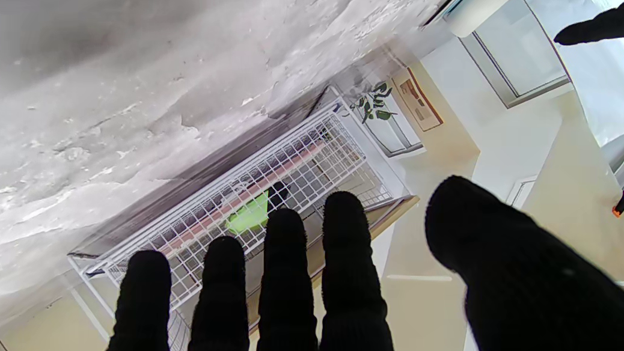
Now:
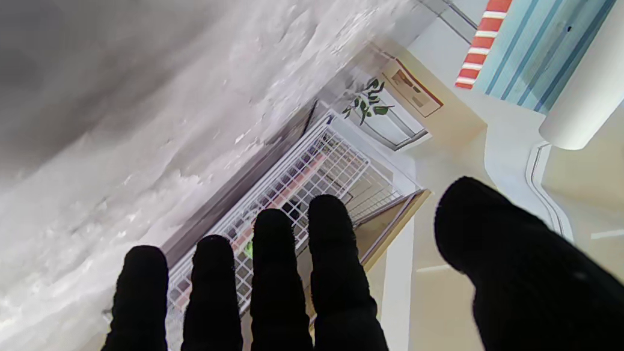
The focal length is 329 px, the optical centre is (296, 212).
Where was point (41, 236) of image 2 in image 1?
[25, 145]
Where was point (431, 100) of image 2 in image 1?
[432, 116]
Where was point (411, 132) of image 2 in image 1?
[407, 143]
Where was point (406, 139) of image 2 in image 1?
[401, 148]
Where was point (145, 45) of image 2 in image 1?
out of view
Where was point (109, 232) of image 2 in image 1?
[95, 163]
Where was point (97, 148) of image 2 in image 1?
[107, 60]
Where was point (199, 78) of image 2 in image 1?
[228, 17]
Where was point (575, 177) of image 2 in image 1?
[550, 217]
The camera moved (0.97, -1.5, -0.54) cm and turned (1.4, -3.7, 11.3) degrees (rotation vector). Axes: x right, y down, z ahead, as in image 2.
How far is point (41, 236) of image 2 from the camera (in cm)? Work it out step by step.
Same point in image 1: (25, 145)
Lens distortion: small
Corrected for the turn = (25, 145) rotated by (-1.4, 3.7, -11.3) degrees = (53, 206)
Disparity in y = 206 - 236 = -30 px
Pixels from centre = 206 - 212 = -6 px
Depth = (focal length * move down - pixels from centre * move ahead) / disparity = (329 * (-1.5) - (-6) * (-0.54)) / (-30) = (-493.5 - 3.24) / (-30) = -496.74 / (-30) = 16.6 cm
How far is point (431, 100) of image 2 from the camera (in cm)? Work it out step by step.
Same point in image 1: (432, 116)
Lens distortion: small
Corrected for the turn = (432, 116) rotated by (-1.4, 3.7, -11.3) degrees = (435, 95)
Disparity in y = 95 - 100 = -5 px, too small to triangulate
Depth ≈ 82.5 cm
